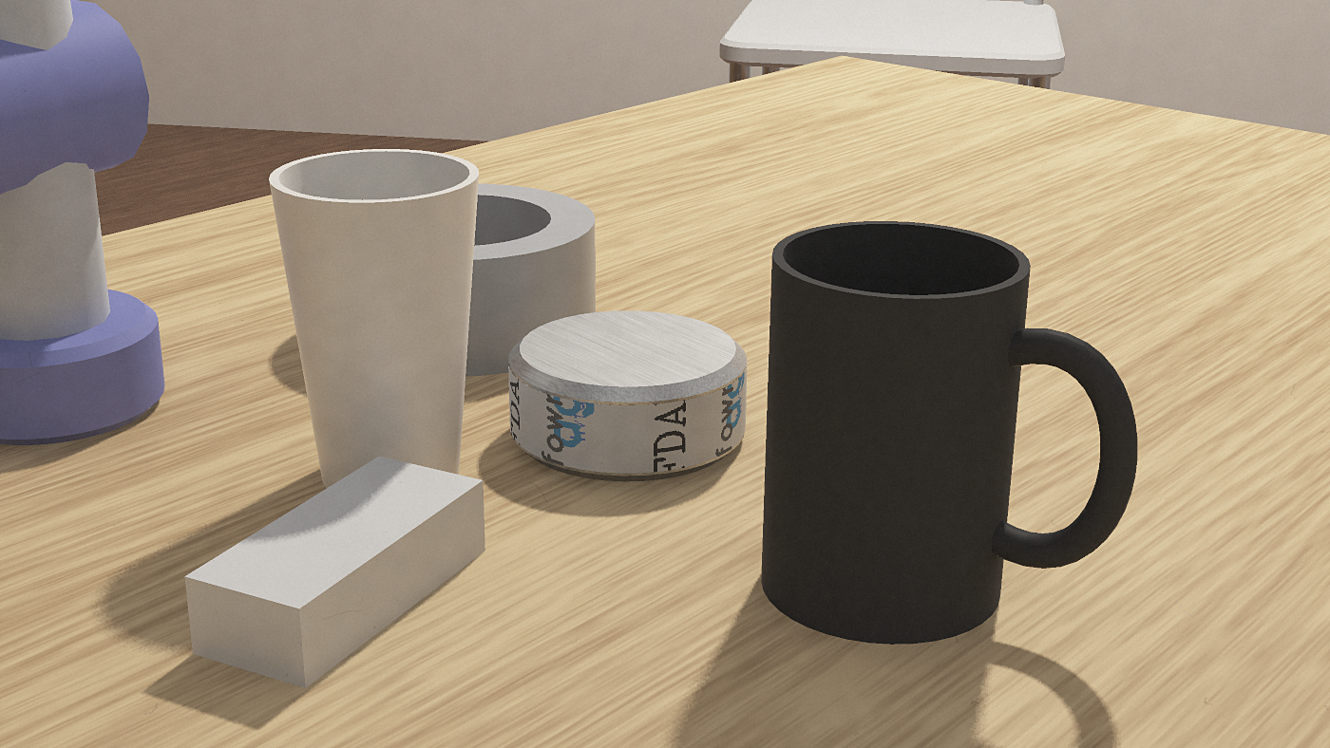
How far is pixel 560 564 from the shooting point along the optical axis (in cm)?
53.4

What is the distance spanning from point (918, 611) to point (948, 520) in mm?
29

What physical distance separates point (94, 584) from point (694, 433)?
199 millimetres

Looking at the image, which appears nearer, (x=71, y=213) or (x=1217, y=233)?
(x=71, y=213)

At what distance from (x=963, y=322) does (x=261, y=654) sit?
0.210 meters

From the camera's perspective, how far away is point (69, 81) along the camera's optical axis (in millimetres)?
589

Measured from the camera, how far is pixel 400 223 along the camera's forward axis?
1.741ft

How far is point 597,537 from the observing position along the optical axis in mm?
551

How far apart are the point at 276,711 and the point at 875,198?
550 mm

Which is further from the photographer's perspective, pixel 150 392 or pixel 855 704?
pixel 150 392

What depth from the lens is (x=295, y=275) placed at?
548 millimetres

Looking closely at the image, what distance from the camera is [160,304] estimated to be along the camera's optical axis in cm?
75.7

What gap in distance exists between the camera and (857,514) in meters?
0.478

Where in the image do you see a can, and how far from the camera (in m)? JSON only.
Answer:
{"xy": [627, 395], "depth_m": 0.577}

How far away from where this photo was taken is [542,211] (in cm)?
73.2

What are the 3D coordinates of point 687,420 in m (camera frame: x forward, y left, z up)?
(0.584, -0.008, -0.016)

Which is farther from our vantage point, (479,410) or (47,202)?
(479,410)

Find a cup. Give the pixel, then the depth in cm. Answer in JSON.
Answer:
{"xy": [380, 300], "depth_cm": 54.0}

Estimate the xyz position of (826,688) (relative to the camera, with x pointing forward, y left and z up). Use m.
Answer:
(0.469, -0.044, -0.086)
